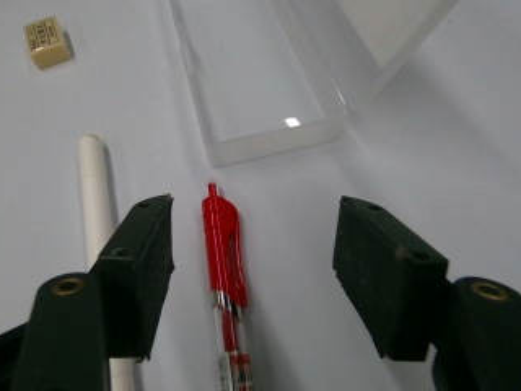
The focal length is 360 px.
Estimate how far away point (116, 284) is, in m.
0.070
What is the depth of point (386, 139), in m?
0.183
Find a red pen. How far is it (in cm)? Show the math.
Position in the image: (220, 215)
Endpoints: (210, 288), (244, 285)
Size in pixels = sqrt((244 - 210)**2 + (288 - 285)**2) = 34 px
Actual size ~ 1.4 cm
Depth = focal length * actual size / size in pixels = 360 * 1.4 / 34 = 14.8 cm
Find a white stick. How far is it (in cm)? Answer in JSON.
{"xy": [98, 224], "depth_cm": 16.5}
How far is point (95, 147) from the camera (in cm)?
18.5
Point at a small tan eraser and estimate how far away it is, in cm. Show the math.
Position in the image: (48, 48)
Endpoints: (29, 48), (62, 37)
Size in pixels = sqrt((62 - 29)**2 + (48 - 37)**2) = 35 px
Actual size ~ 2.1 cm
Depth = focal length * actual size / size in pixels = 360 * 2.1 / 35 = 21.6 cm
